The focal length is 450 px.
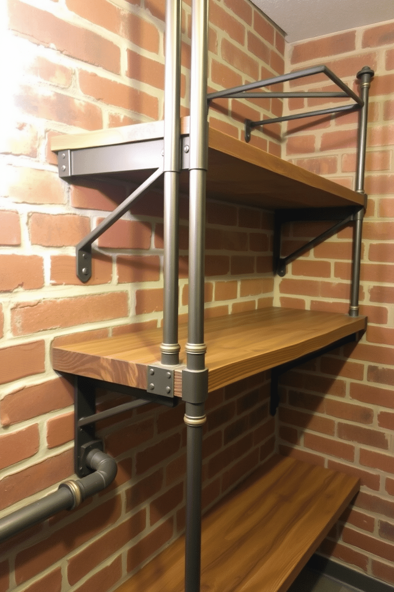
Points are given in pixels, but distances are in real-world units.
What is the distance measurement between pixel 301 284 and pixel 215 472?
0.76m

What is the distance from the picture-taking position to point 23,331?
0.86 metres

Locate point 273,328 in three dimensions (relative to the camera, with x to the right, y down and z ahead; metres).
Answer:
(0.21, 0.09, 1.25)

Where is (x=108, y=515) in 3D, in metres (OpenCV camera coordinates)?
(-0.21, 0.52, 1.07)

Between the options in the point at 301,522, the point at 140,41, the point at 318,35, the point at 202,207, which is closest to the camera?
the point at 202,207

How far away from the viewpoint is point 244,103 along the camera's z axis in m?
1.50

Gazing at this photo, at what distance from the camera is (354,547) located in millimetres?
1665

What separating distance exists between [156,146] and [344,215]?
100 centimetres

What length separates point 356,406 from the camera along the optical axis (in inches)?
65.0

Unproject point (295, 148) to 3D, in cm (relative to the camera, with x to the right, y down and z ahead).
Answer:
(38, -56, 172)

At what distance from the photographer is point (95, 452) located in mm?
987

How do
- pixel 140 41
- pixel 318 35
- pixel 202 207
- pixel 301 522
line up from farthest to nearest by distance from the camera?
1. pixel 318 35
2. pixel 301 522
3. pixel 140 41
4. pixel 202 207

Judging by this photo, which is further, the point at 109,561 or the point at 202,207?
the point at 109,561

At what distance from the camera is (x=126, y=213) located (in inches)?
42.6

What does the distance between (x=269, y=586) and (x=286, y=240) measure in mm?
1167

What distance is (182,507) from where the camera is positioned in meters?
1.32

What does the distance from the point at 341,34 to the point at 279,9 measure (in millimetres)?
260

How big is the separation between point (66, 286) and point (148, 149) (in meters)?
0.34

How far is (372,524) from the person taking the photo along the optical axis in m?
1.62

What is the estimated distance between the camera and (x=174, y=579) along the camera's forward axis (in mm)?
1121

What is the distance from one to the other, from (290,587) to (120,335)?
1.26 metres

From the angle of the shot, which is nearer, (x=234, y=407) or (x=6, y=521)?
(x=6, y=521)

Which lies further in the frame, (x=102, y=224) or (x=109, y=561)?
(x=109, y=561)
